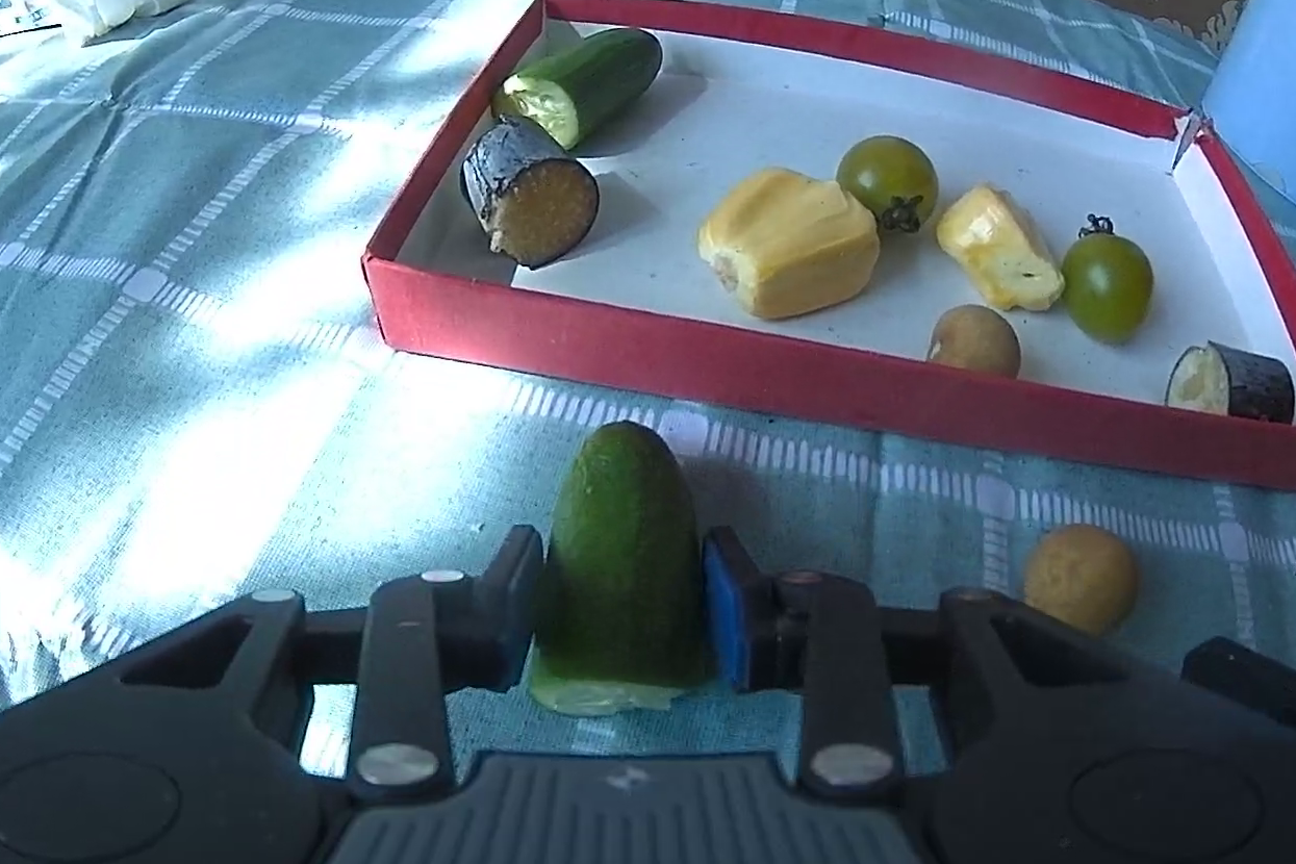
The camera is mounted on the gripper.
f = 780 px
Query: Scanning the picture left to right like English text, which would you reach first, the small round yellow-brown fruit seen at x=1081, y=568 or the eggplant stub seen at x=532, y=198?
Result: The eggplant stub.
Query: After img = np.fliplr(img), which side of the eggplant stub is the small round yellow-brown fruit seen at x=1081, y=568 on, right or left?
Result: Left.
